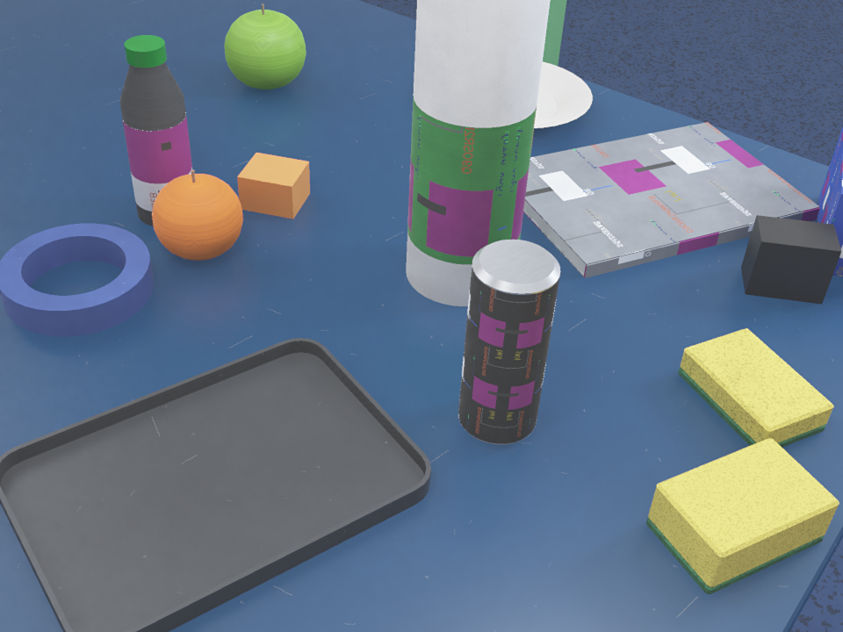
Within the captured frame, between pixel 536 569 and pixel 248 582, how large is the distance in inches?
6.56

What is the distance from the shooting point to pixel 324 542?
595mm

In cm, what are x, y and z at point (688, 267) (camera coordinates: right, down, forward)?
(22.0, -4.0, 84.0)

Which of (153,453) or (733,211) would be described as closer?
(153,453)

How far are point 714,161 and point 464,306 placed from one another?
320mm

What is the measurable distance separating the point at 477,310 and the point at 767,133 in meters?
1.88

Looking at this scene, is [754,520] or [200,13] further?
[200,13]

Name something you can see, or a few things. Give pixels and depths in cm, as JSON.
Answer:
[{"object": "bottle", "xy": [153, 122], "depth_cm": 79.1}, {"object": "block", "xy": [790, 259], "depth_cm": 78.8}]

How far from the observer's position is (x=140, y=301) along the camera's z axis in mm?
763

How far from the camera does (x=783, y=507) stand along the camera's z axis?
0.59 meters

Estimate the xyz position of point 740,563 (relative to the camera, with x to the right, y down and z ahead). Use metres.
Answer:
(0.183, 0.142, 0.583)

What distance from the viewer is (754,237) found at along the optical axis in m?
0.81

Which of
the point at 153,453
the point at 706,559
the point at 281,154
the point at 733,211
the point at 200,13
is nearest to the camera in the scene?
the point at 706,559

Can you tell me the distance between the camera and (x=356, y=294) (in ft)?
2.60

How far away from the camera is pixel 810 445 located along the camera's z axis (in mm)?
686

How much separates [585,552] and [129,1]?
2.992ft

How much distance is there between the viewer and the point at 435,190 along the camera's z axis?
73.1 cm

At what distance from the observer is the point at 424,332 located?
2.497 ft
